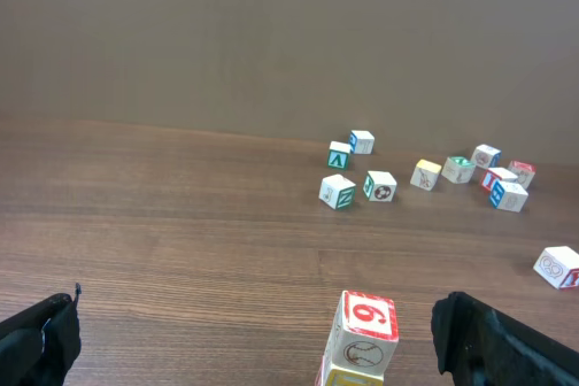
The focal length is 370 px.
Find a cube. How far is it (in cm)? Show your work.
Position in the image: (563, 267)
Edges: (550, 284), (574, 252)
Size in the image = √((574 − 550)² + (284 − 252)²) = 40 px
Physical size ≈ 4.2 cm
Distance = focal length × physical size ÷ size in the image = 370 × 4.2 ÷ 40 = 38.9 cm
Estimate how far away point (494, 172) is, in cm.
53.4
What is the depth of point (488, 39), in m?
0.56
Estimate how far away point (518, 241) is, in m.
0.44
